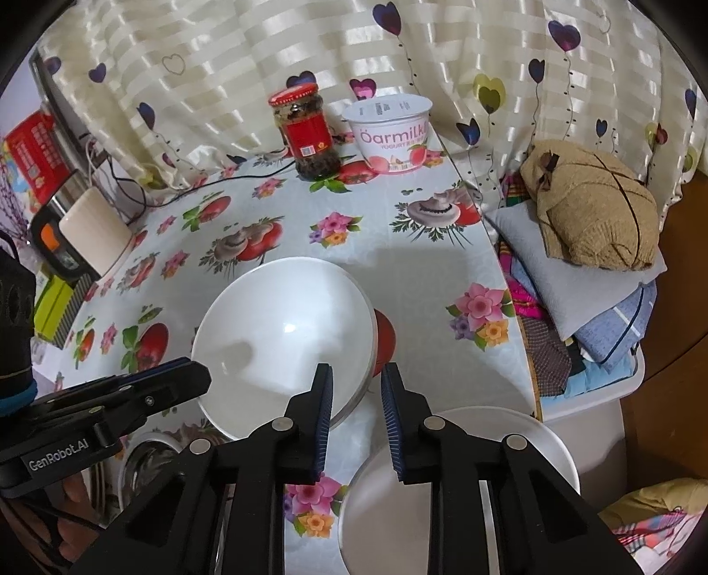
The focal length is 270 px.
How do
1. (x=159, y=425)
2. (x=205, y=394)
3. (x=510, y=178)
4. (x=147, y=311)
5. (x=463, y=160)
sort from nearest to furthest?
(x=205, y=394), (x=159, y=425), (x=147, y=311), (x=463, y=160), (x=510, y=178)

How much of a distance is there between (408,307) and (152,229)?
0.550 meters

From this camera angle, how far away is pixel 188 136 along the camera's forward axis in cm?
37.4

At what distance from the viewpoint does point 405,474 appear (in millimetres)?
65

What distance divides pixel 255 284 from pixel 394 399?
11.9 centimetres

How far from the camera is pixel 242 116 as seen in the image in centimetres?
38.1

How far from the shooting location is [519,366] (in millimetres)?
159

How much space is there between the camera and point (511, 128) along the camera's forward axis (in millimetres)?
348

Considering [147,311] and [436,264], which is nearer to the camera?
[436,264]

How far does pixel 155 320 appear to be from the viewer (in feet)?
0.928

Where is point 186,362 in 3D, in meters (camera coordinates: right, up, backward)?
(-0.099, -0.037, -0.137)

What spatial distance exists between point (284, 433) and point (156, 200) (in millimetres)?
677

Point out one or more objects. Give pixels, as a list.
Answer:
- striped curtain [221, 67]
- white dish [531, 438]

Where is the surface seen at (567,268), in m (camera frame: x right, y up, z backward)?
(0.353, 0.054, -0.345)

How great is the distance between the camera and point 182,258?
339 mm

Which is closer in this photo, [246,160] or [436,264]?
[436,264]

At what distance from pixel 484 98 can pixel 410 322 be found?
433mm

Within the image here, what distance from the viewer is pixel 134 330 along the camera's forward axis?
28.5 centimetres
